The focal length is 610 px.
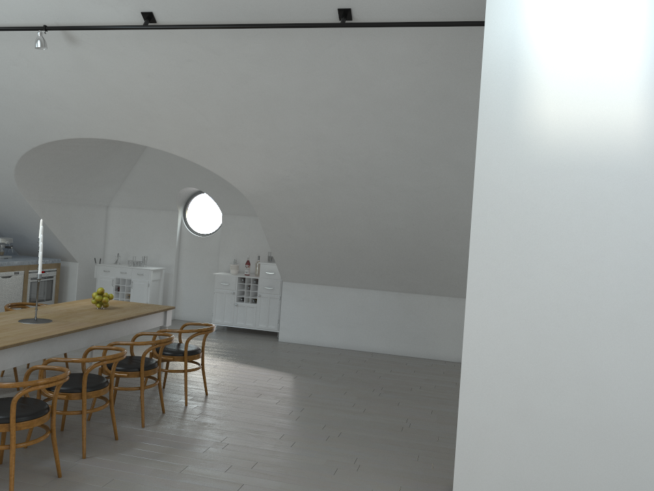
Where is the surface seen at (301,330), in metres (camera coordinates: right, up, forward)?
(-0.38, -1.28, 9.16)

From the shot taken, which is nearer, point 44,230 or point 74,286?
point 44,230

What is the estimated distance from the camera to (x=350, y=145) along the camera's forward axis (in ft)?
21.4

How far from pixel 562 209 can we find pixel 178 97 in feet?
14.4

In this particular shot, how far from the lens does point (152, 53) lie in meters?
6.00

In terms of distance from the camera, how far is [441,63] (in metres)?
5.42

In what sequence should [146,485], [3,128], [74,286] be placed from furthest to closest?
[74,286]
[3,128]
[146,485]

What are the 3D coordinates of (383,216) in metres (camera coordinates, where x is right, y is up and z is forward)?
(0.70, 0.36, 7.42)

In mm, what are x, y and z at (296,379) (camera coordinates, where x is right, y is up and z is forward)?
(-353, -1541, 7019)

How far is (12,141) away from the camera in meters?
7.67

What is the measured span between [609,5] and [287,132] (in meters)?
3.75

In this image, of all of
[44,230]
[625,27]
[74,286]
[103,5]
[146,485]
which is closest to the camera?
[625,27]

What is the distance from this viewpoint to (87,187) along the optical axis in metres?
9.64

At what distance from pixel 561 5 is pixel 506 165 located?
971mm

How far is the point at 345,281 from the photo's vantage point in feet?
29.1

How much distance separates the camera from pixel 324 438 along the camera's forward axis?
5.16m

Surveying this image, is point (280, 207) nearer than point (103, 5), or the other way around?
point (103, 5)

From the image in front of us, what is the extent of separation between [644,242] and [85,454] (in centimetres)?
395

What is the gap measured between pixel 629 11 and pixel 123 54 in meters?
4.68

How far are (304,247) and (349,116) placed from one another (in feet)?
8.59

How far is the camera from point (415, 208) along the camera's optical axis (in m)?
7.17

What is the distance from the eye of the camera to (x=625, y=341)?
11.2 feet
